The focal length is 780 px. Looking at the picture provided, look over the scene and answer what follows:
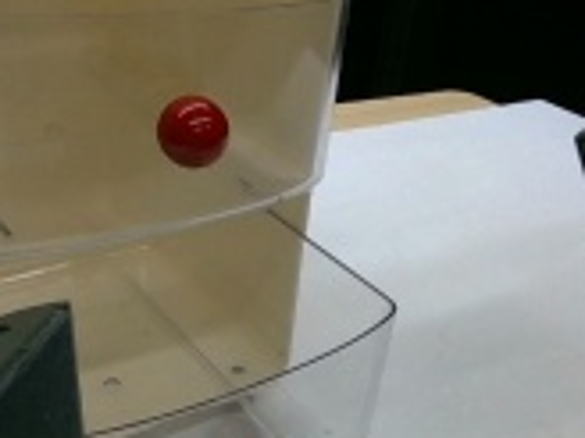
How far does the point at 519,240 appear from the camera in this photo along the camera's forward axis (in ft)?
1.545

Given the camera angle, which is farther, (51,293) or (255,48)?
(51,293)

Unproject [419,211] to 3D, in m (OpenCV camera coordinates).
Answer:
(0.080, -0.004, 0.490)

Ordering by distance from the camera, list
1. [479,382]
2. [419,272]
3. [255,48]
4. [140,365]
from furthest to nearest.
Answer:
[419,272]
[479,382]
[140,365]
[255,48]

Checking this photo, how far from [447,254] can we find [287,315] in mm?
184

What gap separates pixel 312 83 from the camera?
0.221 metres

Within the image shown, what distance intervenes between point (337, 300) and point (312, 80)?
0.077m

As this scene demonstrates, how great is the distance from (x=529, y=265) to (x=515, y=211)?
0.237 ft

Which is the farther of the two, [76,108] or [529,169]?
[529,169]

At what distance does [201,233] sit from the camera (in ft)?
1.063

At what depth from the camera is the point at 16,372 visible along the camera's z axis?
80 millimetres

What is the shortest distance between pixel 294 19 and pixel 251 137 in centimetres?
3.2

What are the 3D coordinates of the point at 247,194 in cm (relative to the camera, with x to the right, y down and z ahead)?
(-1.2, -0.7, 22.1)

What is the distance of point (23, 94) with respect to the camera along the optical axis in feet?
0.569

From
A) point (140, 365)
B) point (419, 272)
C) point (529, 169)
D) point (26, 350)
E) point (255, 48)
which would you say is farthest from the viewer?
point (529, 169)

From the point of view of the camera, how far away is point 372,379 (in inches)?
9.15

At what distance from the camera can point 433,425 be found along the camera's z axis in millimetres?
310

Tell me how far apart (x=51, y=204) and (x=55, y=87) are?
0.029 meters

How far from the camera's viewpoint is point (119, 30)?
17.5 centimetres

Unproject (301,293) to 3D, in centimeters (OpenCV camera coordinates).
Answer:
(0.3, 2.7, 27.5)

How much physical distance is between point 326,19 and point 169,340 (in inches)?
6.23

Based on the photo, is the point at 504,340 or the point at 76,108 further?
the point at 504,340

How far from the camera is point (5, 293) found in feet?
1.103
